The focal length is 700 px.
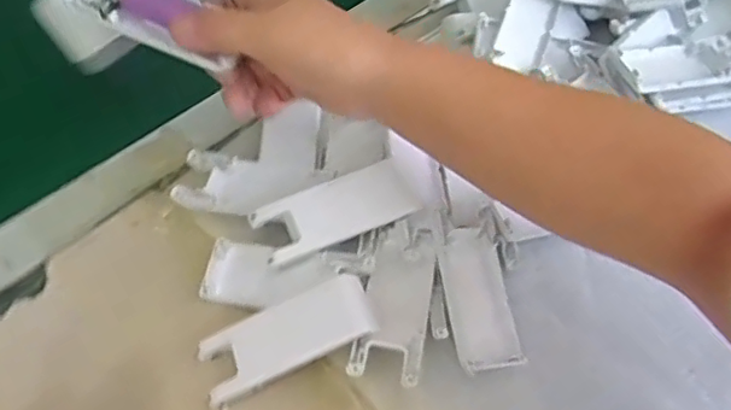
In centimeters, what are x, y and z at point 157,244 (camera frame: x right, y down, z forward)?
(-13.5, 2.5, 45.3)

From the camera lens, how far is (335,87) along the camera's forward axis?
36.4 cm

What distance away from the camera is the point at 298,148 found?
1.550ft

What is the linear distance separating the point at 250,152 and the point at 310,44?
0.425 feet

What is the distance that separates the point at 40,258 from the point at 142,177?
8.3 centimetres

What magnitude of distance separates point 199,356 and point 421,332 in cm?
12.9

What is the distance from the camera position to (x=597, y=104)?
340mm

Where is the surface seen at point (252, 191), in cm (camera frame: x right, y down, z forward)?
(-7.3, -0.9, 45.2)

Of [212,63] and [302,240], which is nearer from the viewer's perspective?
[212,63]

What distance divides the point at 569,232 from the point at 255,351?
18.5cm

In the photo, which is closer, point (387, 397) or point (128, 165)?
point (387, 397)

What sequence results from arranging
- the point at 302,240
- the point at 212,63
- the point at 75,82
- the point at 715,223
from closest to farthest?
1. the point at 715,223
2. the point at 212,63
3. the point at 302,240
4. the point at 75,82

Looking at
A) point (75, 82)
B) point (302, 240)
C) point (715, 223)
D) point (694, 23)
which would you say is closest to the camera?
point (715, 223)

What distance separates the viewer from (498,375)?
0.401 metres

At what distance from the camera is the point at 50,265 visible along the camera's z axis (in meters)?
0.446

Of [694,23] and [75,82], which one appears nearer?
[694,23]

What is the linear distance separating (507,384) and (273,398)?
0.134 meters

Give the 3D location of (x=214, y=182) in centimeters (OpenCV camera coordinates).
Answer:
(-9.8, -1.4, 45.1)

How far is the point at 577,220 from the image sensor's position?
36.3cm

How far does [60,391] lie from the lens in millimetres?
402

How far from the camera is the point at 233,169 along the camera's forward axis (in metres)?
0.459

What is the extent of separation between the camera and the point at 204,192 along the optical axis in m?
0.447

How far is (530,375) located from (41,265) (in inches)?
12.20
